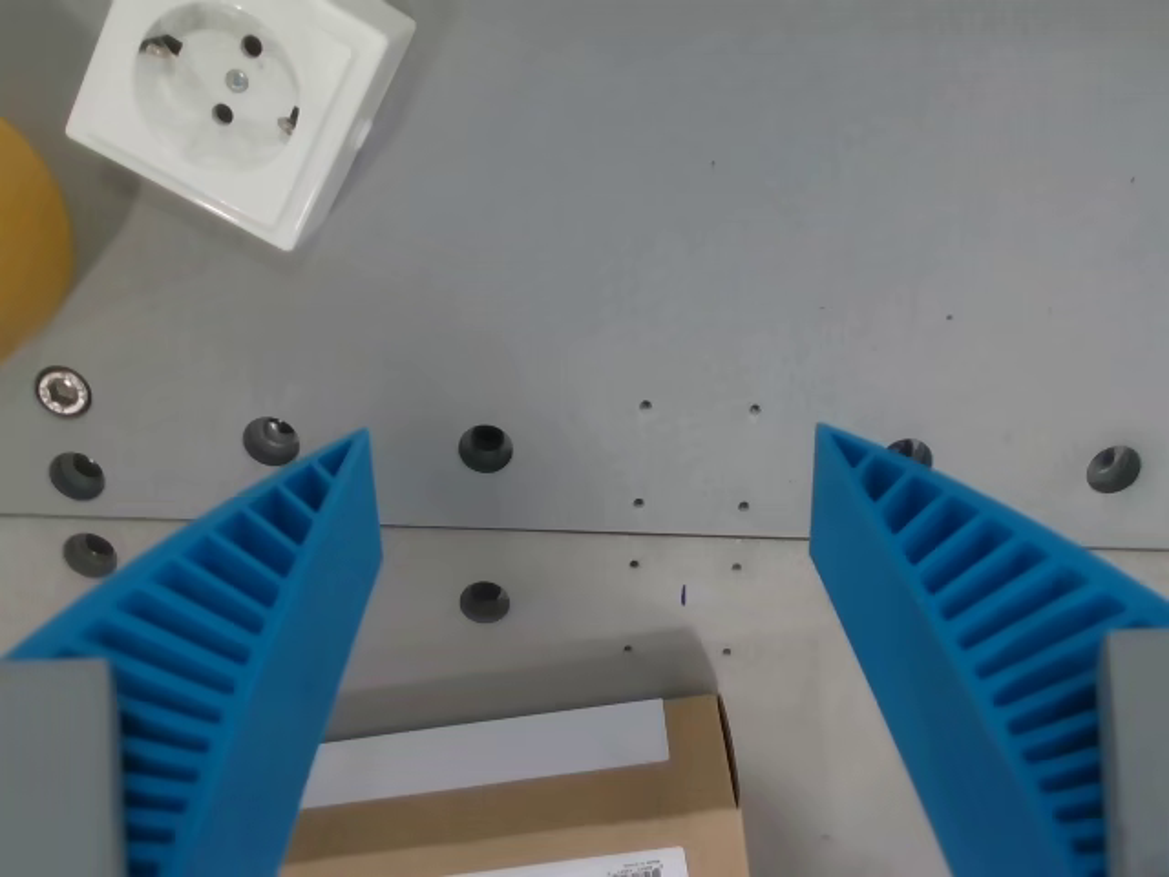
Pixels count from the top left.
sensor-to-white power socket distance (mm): 288
